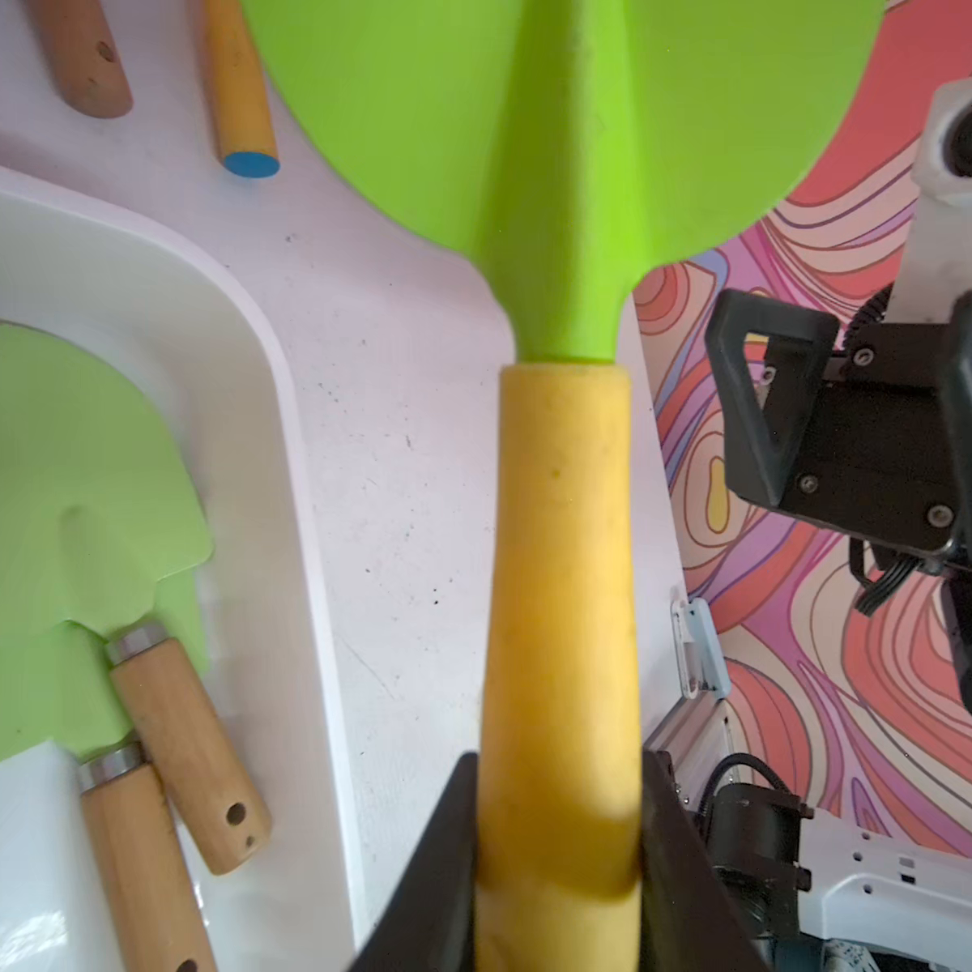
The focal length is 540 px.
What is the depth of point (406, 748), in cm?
30.3
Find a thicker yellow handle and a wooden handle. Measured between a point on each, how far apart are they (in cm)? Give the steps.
Thicker yellow handle: pixel (527, 807), depth ≈ 6.2 cm
Wooden handle: pixel (79, 62), depth ≈ 21.1 cm
Gap in the image plane ≈ 26.0 cm
Depth gap = 21.1 − 6.2 = 14.9 cm
Distance = √(gap in the image plane² + depth gap²) = √(26.0² + 14.9²) = 30.0 cm
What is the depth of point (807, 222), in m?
0.621
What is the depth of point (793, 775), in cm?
68.4
